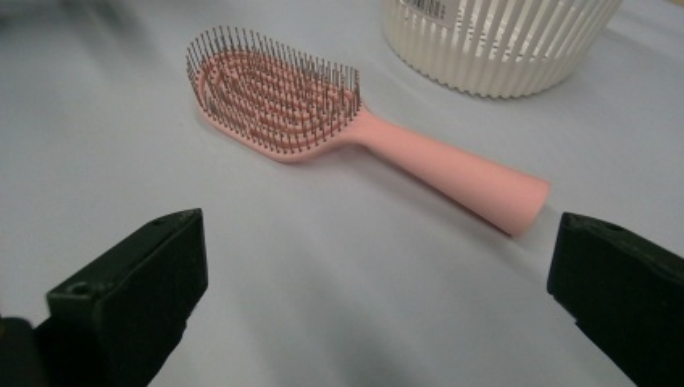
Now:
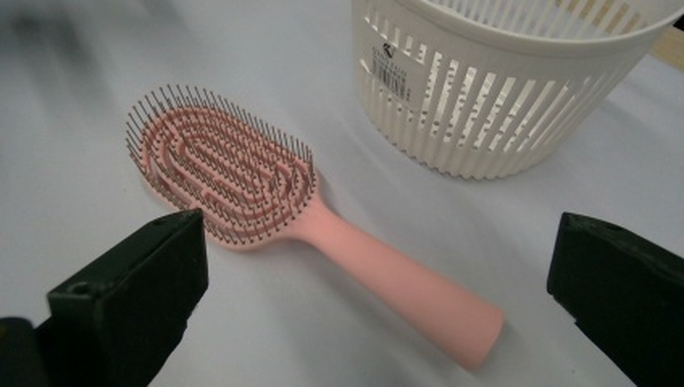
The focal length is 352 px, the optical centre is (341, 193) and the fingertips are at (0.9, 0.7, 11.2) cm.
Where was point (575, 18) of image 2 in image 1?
out of view
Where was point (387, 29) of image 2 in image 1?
out of view
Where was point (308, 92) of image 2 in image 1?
[341, 40]
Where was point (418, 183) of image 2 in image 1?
[450, 104]
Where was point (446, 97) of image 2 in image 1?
[478, 9]
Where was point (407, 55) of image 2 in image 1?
out of view
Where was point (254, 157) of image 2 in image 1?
[299, 87]
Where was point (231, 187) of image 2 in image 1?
[282, 110]
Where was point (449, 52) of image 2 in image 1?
out of view
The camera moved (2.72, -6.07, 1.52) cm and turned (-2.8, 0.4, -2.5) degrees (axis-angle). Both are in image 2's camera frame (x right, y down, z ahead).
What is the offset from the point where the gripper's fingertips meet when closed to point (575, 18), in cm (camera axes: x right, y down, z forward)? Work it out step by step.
Same point in image 1: out of view, so can't triangulate
Depth by eye ≈ 19.2 cm
Right of the camera ≈ 12.9 cm
Down from the camera ≈ -9.7 cm
Offset = (right, down, depth) - fingertips = (12.9, -9.7, 19.2) - (0.9, 0.7, 11.2) = (12.0, -10.4, 8.0) cm
Is that point where the fingertips would close? no
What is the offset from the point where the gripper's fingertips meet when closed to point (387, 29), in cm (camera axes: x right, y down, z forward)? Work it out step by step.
Same point in image 1: out of view, so can't triangulate
Depth by eye ≈ 16.4 cm
Right of the camera = (x - centre x) · depth / focal length = (387 - 341) · 16.4 / 352 = 2.1 cm
Down from the camera = (y - centre y) · depth / focal length = (29 - 193) · 16.4 / 352 = -7.6 cm
Offset = (right, down, depth) - fingertips = (2.1, -7.6, 16.4) - (0.9, 0.7, 11.2) = (1.2, -8.3, 5.2) cm
Is that point where the fingertips would close? no
